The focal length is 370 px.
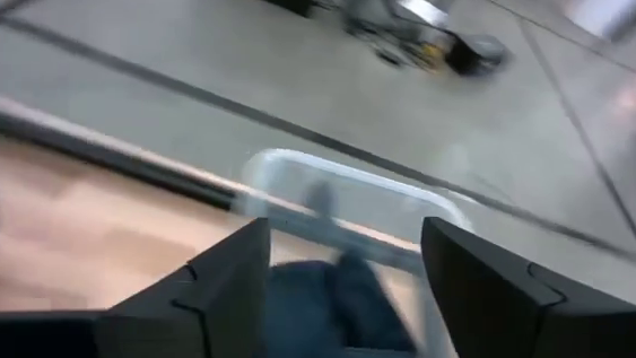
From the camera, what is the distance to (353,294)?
0.377 meters

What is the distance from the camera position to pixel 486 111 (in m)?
2.662

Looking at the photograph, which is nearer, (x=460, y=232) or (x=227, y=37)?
(x=460, y=232)

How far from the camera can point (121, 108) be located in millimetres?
1537

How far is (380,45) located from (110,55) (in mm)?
1838

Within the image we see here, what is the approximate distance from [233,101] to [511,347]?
185.0 cm

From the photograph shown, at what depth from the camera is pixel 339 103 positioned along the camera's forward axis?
2.103 metres

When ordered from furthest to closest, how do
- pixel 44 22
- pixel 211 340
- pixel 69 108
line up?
pixel 44 22, pixel 69 108, pixel 211 340

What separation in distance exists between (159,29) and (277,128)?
872 mm

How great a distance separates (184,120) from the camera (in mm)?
1625

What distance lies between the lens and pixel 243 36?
2200 millimetres

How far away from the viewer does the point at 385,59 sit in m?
2.640

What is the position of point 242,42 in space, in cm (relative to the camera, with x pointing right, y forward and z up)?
(-44.7, 216.2, 80.8)

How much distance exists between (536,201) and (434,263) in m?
2.382

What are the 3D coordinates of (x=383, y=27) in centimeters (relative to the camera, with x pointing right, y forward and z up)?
(50.8, 283.0, 117.3)

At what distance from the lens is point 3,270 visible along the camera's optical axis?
0.302 m

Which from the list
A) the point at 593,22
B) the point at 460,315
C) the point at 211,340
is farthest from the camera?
the point at 593,22

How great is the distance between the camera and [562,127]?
2.940 metres

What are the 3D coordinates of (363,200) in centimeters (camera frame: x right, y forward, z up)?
(4.2, 34.3, -2.0)

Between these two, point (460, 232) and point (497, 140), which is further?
point (497, 140)

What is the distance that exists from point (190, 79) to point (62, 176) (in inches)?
61.33

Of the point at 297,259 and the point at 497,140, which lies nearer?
the point at 297,259

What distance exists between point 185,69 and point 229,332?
196.8cm
